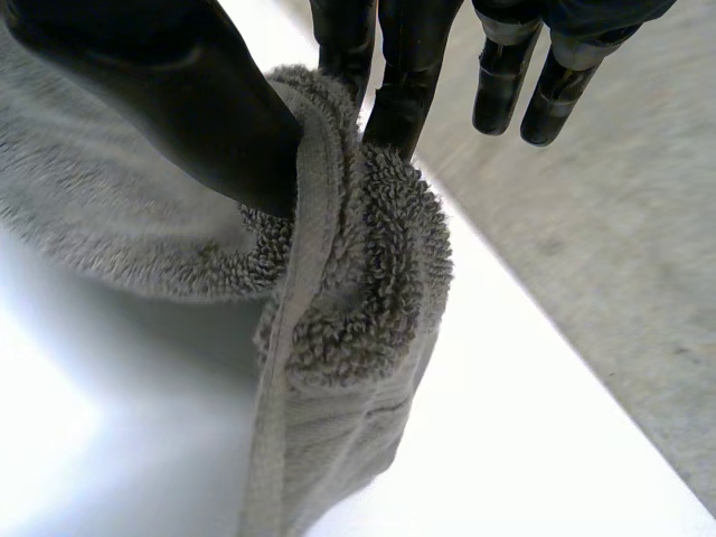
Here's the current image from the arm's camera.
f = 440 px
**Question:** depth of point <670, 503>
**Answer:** 50.9 cm

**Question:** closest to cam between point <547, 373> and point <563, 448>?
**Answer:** Point <563, 448>

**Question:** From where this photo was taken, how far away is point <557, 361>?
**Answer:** 57.3 cm

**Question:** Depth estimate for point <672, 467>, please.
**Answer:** 57.5 cm

